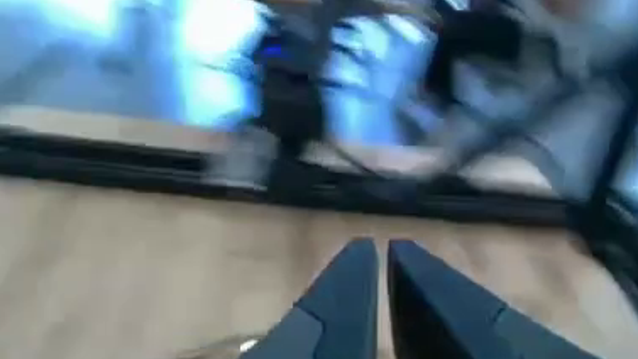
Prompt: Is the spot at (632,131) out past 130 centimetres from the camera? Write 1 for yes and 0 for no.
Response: 0

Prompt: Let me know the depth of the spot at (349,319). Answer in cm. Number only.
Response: 7

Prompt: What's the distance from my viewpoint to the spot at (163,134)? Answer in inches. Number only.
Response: 28

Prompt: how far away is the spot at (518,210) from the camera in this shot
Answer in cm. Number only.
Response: 64

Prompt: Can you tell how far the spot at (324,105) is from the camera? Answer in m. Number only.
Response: 0.59

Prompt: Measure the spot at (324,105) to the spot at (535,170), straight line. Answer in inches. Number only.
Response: 12

